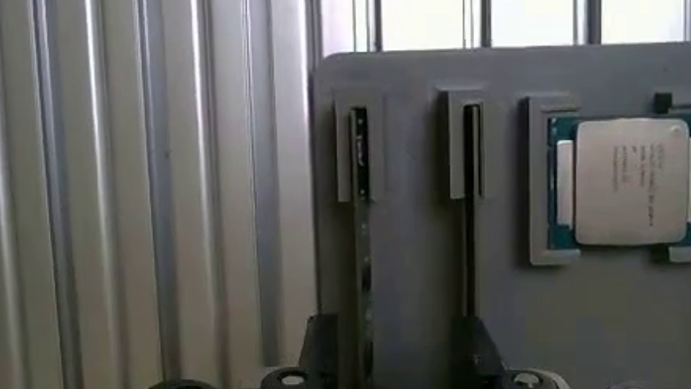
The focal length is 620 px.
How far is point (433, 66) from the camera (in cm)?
22.0
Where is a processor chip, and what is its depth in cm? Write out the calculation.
Position in the image: (630, 181)
Opposite edges: (631, 118), (631, 244)
Apparent size = 244 - 118 = 126 px
Real size ≈ 4.2 cm
Depth = focal length × real size / apparent size = 620 × 4.2 / 126 = 20.7 cm
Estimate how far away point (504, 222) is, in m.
0.223
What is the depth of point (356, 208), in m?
0.200
